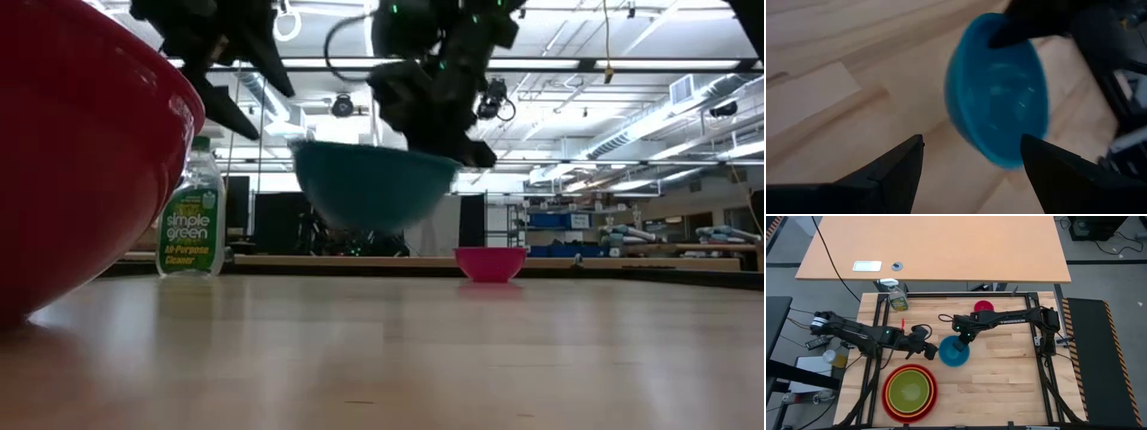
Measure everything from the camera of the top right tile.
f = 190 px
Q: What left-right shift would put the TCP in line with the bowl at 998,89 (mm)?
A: 37 right
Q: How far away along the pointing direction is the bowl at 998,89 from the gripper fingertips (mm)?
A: 127
